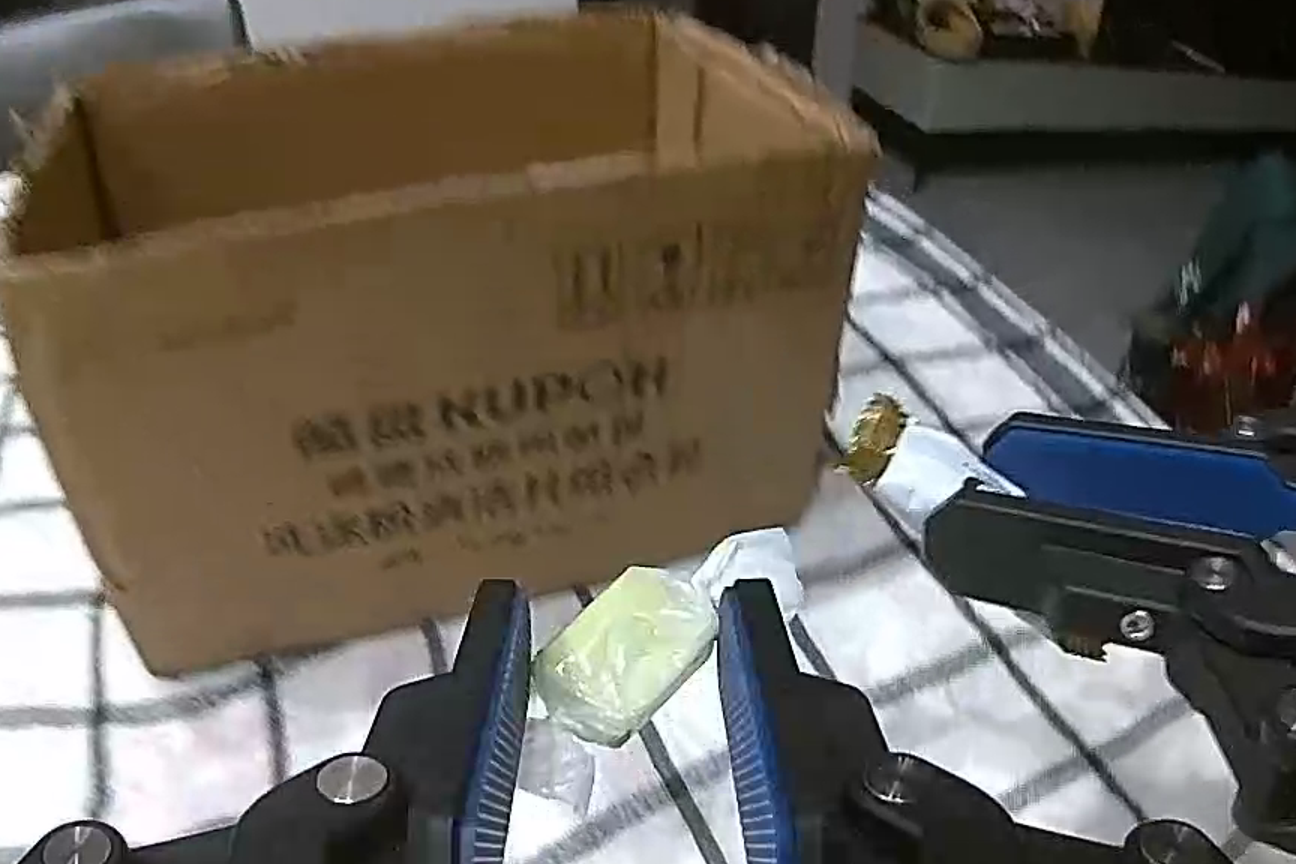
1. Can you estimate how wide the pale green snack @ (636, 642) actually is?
~17mm
